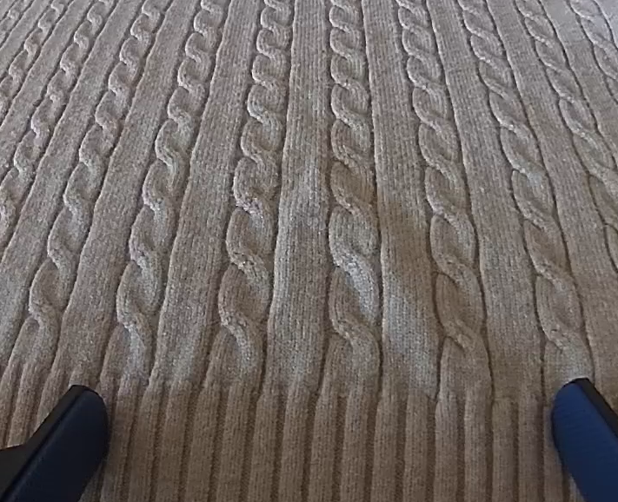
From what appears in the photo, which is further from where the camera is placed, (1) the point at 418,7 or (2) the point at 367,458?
(1) the point at 418,7

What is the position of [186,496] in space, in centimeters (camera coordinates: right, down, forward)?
(-2.5, 5.0, 10.0)

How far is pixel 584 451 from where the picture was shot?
0.088m

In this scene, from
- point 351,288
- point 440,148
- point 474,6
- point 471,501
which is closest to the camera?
point 471,501

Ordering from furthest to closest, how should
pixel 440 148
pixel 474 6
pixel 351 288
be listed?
pixel 474 6 > pixel 440 148 > pixel 351 288

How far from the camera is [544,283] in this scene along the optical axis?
0.123 metres

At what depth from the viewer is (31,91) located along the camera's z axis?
182 millimetres

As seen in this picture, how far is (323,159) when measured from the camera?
150mm

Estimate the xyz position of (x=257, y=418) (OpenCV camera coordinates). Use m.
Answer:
(-0.011, 0.035, 0.108)

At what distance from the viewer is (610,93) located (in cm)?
16.5

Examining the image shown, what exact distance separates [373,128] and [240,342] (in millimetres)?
78

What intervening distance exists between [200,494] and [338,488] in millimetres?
28

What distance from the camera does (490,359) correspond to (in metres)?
0.113

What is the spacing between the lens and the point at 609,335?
0.113 metres

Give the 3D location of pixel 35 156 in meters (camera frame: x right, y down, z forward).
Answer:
(-0.091, -0.031, 0.160)

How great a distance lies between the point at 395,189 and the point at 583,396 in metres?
0.074

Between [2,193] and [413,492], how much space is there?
0.146 m

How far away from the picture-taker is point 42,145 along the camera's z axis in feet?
0.535

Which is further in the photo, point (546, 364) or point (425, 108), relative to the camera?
point (425, 108)

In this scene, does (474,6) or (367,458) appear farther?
(474,6)

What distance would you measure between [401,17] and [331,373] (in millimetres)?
148

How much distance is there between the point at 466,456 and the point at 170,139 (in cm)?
12.1

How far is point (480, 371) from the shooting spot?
111mm
